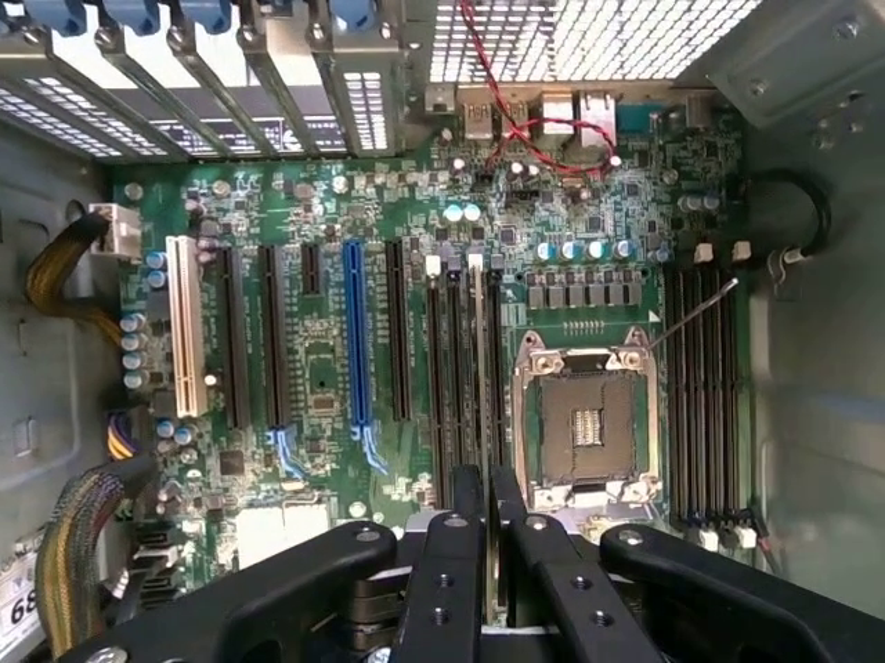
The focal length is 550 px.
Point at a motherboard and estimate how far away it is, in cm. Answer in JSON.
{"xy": [351, 328], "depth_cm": 26.8}
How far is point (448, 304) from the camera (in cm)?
27.6
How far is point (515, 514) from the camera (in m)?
0.122
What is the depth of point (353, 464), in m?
0.279
